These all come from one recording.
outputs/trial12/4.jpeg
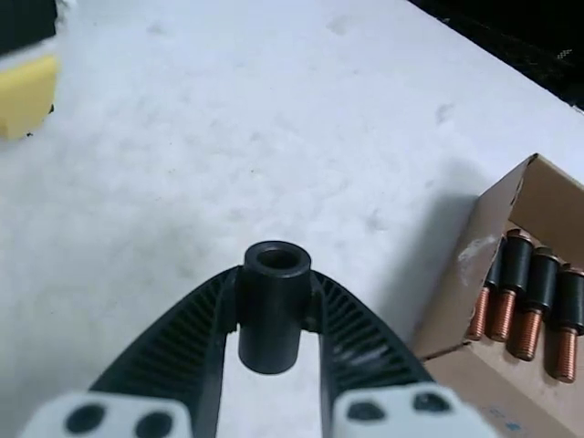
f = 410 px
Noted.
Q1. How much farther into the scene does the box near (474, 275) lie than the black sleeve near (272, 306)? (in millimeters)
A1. 83mm

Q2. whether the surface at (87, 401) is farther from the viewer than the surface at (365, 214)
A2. no

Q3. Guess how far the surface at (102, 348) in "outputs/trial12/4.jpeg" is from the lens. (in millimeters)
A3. 176mm

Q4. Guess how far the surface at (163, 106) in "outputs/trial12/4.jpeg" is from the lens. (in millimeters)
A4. 252mm

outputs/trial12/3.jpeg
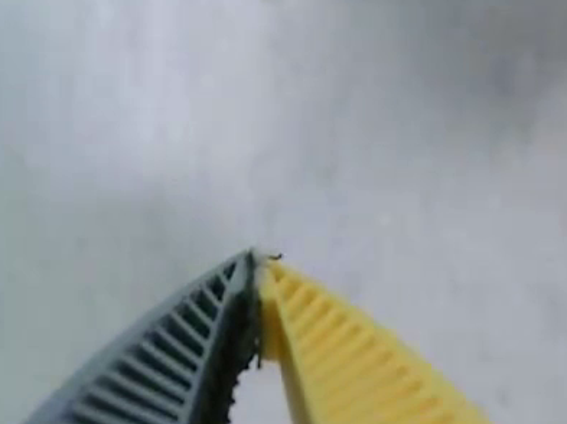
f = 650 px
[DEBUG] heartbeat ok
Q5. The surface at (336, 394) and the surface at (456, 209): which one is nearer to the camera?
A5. the surface at (336, 394)

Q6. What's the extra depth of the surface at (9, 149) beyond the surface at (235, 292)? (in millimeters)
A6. 54mm

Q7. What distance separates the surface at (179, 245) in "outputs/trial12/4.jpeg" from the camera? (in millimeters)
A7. 209mm

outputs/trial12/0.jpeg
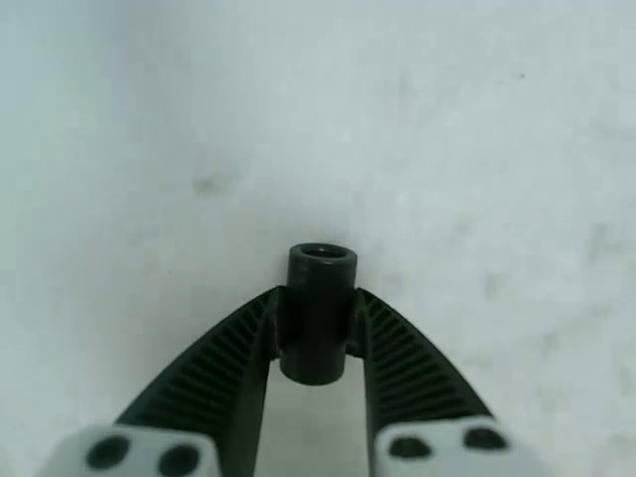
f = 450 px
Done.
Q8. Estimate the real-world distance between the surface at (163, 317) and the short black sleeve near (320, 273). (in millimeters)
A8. 80mm

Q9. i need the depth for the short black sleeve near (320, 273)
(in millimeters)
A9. 124mm

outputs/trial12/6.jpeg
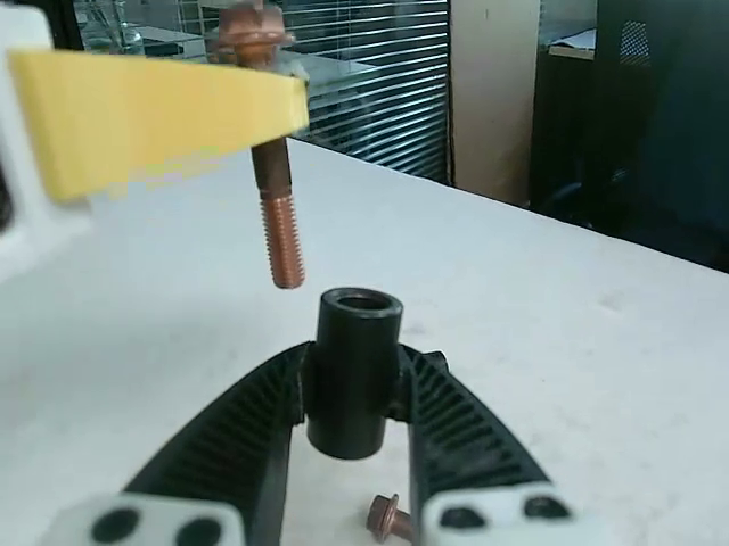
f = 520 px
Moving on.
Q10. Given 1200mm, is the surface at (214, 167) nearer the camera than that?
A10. yes

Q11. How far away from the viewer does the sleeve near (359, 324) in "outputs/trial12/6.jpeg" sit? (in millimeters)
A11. 117mm

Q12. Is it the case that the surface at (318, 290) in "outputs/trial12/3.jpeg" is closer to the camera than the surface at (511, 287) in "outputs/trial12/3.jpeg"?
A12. yes

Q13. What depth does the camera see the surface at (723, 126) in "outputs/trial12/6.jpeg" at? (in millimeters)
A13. 366mm

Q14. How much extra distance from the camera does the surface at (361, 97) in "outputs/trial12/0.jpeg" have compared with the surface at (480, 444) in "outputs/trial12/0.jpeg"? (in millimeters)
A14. 57mm

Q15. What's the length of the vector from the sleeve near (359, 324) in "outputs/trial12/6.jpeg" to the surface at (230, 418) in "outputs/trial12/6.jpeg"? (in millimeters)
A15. 34mm

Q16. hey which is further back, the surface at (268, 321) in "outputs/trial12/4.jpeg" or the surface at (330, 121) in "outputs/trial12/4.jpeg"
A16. the surface at (330, 121) in "outputs/trial12/4.jpeg"

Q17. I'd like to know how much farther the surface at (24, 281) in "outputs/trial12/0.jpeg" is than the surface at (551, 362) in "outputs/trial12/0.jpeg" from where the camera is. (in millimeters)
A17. 54mm

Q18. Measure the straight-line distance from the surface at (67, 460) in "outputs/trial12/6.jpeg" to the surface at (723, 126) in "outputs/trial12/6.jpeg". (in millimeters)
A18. 458mm

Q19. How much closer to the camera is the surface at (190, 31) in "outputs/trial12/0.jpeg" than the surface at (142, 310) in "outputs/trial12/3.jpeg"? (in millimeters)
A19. 25mm

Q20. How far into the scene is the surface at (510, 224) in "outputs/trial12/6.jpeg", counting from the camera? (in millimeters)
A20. 455mm

